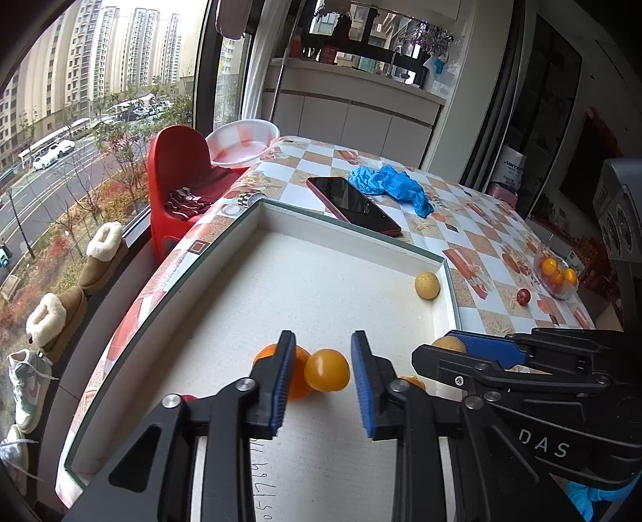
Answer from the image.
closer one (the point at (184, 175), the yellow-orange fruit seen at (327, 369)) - The yellow-orange fruit seen at (327, 369)
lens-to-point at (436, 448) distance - 4.9 centimetres
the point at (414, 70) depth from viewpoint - 145.5 centimetres
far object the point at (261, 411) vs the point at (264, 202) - The point at (264, 202)
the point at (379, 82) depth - 116.1 centimetres
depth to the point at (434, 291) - 22.8 centimetres
